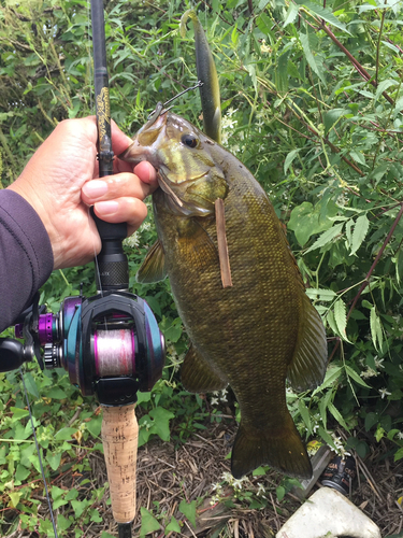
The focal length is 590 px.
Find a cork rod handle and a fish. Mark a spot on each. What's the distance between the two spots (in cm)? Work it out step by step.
Cork rod handle: at (120, 458), depth ≈ 40.9 cm
Fish: at (242, 310), depth ≈ 37.6 cm
Offset in the image plane ≈ 13.3 cm
Depth offset = 40.9 − 37.6 = 3.3 cm
Distance = √(offset in the image plane² + depth offset²) = √(13.3² + 3.3²) = 13.7 cm
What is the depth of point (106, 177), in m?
0.38
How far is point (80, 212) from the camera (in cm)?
40.8
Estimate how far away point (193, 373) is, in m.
0.40
